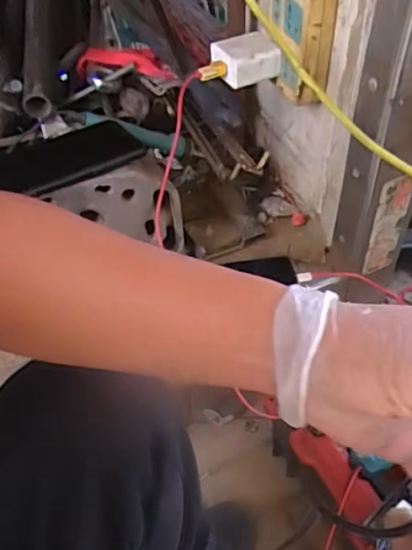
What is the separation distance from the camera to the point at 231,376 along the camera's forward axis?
0.912ft

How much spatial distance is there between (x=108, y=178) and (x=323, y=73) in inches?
10.06

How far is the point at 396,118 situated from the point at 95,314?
1.311 ft

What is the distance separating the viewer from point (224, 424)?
885 millimetres

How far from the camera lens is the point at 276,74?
636 mm

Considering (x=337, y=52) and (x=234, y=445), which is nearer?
(x=337, y=52)

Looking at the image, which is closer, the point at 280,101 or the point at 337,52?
the point at 337,52

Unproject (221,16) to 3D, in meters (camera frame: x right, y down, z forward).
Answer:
(0.025, -0.327, 0.768)

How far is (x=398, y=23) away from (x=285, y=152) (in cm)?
27.1

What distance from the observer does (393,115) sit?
551 mm

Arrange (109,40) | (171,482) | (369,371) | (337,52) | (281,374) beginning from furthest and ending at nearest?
(109,40) → (337,52) → (171,482) → (281,374) → (369,371)

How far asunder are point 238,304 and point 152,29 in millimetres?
619

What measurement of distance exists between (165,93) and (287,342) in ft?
1.872

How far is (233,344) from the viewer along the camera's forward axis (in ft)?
0.881

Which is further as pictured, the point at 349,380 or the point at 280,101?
the point at 280,101

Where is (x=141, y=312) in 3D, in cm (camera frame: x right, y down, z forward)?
(-3.1, 2.0, 28.7)

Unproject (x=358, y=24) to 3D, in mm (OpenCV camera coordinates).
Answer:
(145, -230, 540)

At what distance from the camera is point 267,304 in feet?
0.869

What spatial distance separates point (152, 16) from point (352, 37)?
0.341 meters

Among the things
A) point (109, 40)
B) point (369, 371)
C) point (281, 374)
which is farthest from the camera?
point (109, 40)

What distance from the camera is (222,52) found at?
0.626 metres

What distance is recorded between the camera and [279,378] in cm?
24.9

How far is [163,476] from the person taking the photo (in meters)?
0.399
